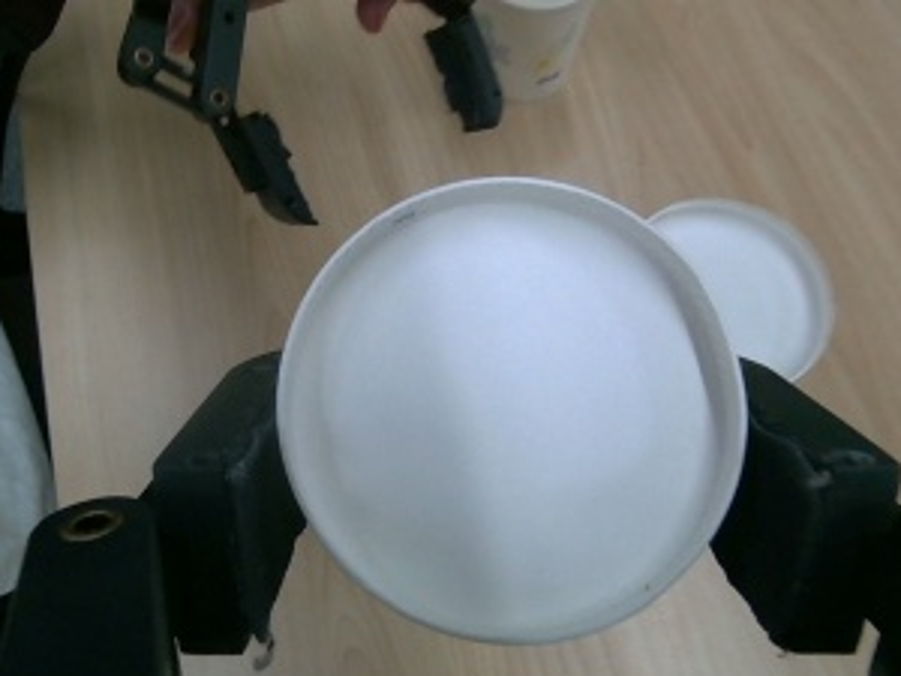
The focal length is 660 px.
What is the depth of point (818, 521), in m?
0.068
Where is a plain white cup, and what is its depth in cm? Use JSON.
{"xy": [512, 407], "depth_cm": 7.7}
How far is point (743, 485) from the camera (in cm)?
7.9
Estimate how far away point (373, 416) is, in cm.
7.8
